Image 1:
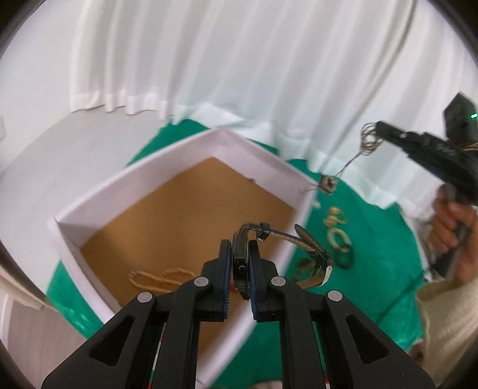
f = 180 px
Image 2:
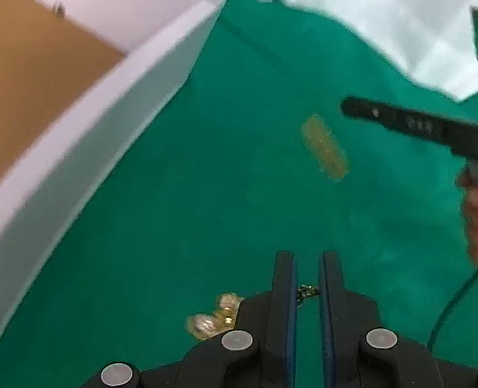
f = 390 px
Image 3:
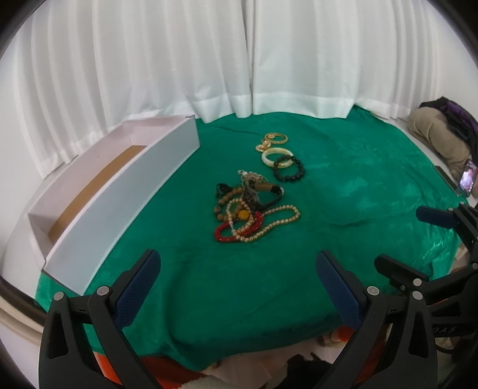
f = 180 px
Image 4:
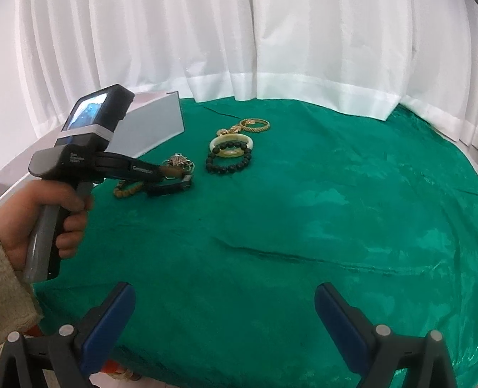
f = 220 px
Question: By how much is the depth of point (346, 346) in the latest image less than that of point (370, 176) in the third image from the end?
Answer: 13 inches

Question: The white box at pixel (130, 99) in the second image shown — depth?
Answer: around 9 inches

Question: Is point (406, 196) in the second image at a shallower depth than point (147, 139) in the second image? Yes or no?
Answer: no

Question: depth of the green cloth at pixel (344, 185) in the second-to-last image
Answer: around 13 inches

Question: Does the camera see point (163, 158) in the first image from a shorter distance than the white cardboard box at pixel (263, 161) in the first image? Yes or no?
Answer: yes

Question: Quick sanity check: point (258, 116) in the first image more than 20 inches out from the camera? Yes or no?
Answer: yes

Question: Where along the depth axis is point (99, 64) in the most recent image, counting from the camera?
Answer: around 24 inches

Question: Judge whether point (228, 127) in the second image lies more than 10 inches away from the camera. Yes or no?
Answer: yes

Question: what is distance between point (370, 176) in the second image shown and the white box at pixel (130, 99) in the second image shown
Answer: around 11 inches

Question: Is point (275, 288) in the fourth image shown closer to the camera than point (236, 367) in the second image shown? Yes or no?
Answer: no

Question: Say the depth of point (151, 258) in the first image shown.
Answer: around 11 inches

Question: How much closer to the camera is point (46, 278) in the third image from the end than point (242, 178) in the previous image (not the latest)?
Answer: 6 inches

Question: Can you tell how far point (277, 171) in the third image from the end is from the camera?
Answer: around 14 inches

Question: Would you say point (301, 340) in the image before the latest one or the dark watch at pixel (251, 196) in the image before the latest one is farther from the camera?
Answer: the dark watch at pixel (251, 196) in the image before the latest one

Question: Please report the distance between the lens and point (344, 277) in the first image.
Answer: around 15 inches

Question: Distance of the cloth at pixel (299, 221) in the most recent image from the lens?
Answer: around 9 inches

